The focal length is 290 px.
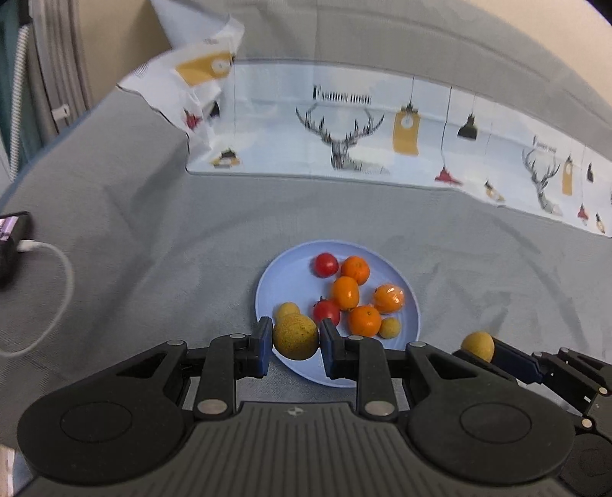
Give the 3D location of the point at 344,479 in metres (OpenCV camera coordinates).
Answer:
(0.008, 0.040, 0.039)

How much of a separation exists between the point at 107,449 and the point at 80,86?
100.9 centimetres

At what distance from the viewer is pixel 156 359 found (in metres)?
0.08

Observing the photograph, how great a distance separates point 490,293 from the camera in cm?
36.7

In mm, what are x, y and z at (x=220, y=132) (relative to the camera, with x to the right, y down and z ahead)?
(-166, -266, 558)

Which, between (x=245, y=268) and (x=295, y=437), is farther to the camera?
(x=245, y=268)

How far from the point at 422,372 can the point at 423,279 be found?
1.104ft

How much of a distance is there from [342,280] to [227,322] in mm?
140

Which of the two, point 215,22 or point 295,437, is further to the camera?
point 215,22

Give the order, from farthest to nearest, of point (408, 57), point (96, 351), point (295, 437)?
point (408, 57) > point (96, 351) > point (295, 437)

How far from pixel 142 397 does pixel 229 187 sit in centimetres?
43.3

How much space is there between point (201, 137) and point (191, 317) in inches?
14.46

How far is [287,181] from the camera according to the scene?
485mm

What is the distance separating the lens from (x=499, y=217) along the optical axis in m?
0.49

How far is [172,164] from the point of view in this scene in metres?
0.38

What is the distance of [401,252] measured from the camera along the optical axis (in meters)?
0.41

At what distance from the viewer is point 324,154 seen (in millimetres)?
553

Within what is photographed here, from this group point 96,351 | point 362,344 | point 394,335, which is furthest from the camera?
point 394,335

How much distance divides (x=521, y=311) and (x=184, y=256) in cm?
51.3

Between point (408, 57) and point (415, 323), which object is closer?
point (415, 323)

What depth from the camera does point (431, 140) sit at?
0.57 metres

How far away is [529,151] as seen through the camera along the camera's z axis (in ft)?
1.78

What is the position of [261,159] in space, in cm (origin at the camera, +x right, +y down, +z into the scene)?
(-7.0, -18.5, 52.4)
